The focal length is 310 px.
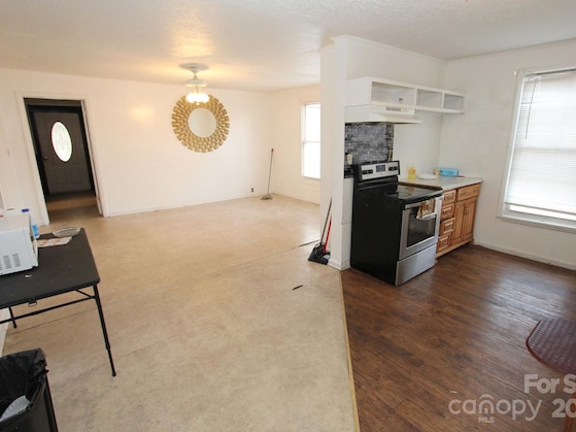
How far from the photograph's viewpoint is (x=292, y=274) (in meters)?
3.37

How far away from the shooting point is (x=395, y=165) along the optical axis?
3560 mm

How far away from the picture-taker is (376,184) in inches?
135

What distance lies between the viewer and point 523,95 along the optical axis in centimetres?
344

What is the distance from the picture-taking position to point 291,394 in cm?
185

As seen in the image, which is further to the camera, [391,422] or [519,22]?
[519,22]

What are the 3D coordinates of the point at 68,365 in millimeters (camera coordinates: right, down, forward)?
(-1453, 992, 2144)

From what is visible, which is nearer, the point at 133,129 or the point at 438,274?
the point at 438,274

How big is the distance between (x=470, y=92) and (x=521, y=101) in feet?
1.97

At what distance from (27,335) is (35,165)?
12.3ft

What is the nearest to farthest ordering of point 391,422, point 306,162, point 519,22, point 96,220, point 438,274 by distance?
point 391,422 < point 519,22 < point 438,274 < point 96,220 < point 306,162

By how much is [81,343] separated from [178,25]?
263 centimetres

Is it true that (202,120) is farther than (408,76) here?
Yes

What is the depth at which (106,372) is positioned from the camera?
2073 mm

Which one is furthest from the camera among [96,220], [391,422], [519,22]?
[96,220]

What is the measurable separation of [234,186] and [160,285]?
4.19 meters

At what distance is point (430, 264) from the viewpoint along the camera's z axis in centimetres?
337

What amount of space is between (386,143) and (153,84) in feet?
14.5

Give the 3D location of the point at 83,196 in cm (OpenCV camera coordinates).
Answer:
(-492, -47, 778)

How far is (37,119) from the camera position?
739 centimetres

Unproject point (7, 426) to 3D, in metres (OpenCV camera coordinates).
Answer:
(-0.96, 0.72, 1.12)

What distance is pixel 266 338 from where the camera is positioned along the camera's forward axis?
2.35 meters

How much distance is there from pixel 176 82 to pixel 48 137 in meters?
4.12
